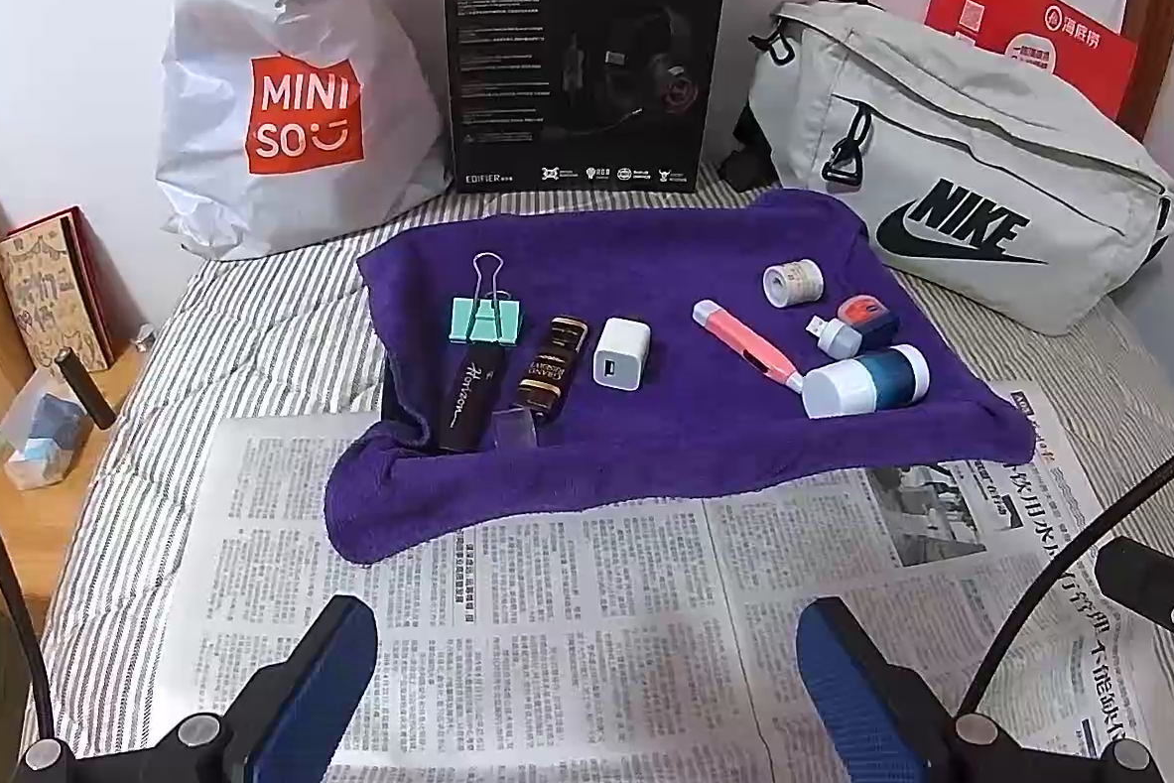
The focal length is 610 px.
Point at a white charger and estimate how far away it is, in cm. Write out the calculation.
Position in the image: (626, 339)
Edge pixels: (612, 388), (629, 319)
Span in the image = sqrt((629 - 612)^2 + (388 - 319)^2) = 71 px
Real span: about 4.0 cm
Distance from the camera = focal length * real span / span in the image = 610 * 4.0 / 71 = 34.4 cm
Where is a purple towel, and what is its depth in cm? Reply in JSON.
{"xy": [758, 438], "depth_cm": 28.3}
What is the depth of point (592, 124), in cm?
45.3
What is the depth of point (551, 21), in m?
0.38
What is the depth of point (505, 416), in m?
0.31
